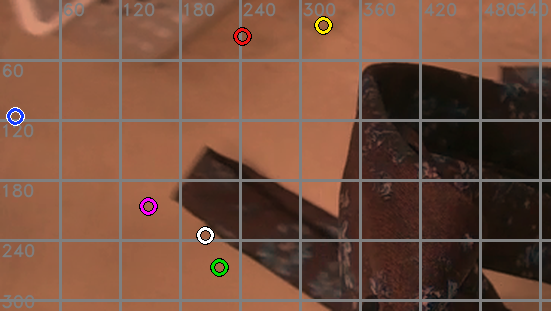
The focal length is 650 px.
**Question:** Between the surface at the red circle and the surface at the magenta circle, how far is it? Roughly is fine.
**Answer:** Roughly 0.12 m.

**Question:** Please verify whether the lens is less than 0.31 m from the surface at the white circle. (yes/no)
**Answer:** No.

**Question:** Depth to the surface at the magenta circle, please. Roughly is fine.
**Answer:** Roughly 0.43 m.

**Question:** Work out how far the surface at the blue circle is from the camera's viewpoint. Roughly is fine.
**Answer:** Roughly 0.51 m.

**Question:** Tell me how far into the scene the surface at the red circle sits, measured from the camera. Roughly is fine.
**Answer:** Roughly 0.42 m.

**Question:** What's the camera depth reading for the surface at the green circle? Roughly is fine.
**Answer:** Roughly 0.39 m.

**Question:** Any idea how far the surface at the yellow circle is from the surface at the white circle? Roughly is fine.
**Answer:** Roughly 0.14 m.

